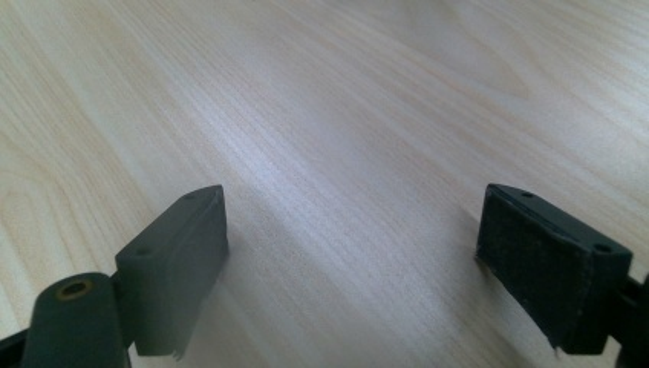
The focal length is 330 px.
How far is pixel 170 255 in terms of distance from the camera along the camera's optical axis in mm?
62

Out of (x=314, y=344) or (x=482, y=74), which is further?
(x=482, y=74)

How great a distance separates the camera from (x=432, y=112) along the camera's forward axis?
12.6 cm

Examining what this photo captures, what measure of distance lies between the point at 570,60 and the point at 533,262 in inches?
4.37

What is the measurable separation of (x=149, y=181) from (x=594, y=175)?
0.155 metres

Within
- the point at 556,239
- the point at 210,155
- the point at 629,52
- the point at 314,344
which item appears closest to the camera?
the point at 556,239

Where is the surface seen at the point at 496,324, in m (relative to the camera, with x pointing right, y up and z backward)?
(0.050, -0.041, -0.095)

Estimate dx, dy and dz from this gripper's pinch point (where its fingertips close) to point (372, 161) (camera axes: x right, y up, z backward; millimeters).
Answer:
(8, 14, -5)

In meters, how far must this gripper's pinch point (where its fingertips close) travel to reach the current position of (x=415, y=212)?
0.022

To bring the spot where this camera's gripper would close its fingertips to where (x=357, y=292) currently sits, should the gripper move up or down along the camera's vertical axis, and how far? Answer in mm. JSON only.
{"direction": "down", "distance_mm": 26}

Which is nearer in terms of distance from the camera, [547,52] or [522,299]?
[522,299]

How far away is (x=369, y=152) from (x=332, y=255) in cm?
3.9

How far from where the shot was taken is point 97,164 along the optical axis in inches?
4.62

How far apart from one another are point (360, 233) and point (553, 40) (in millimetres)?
122

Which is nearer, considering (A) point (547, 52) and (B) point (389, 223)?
(B) point (389, 223)

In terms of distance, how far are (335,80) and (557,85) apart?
0.291ft

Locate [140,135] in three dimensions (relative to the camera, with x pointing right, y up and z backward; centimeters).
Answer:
(-6.8, 1.8, -12.3)

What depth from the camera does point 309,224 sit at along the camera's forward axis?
4.24 inches

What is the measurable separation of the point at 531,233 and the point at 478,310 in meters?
0.037

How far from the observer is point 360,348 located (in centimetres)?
9.3

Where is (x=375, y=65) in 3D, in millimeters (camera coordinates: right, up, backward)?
(21, 49, -137)

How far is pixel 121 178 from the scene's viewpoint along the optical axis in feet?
0.377

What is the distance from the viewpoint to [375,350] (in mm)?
92

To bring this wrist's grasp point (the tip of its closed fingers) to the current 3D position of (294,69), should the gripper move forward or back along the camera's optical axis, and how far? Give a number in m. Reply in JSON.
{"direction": "forward", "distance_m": 0.024}

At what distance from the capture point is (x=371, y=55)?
139mm

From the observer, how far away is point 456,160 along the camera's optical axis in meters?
0.118

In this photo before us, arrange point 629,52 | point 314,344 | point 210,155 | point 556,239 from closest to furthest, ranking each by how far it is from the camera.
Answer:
1. point 556,239
2. point 314,344
3. point 210,155
4. point 629,52
